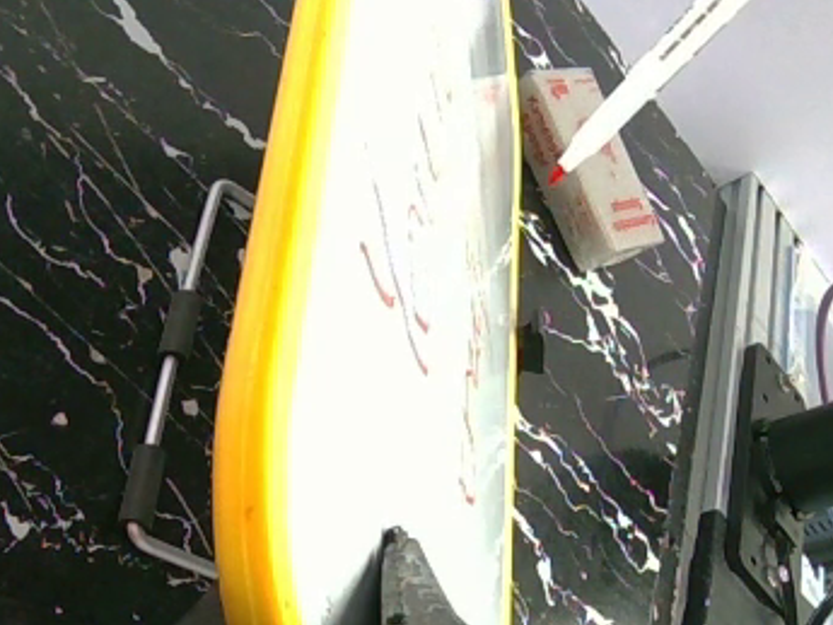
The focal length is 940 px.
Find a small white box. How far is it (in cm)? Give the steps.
Pixel: (602, 208)
Opposite edges: (539, 70), (624, 260)
Size in the image = sqrt((624 - 539)^2 + (260 - 70)^2) = 208 px
True size: about 11.5 cm
Depth = focal length * true size / size in the image = 940 * 11.5 / 208 = 52.0 cm
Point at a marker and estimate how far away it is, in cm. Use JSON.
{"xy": [720, 3], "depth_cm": 24.6}
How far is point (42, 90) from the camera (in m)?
0.318
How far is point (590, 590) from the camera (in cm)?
44.1
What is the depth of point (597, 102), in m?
0.554
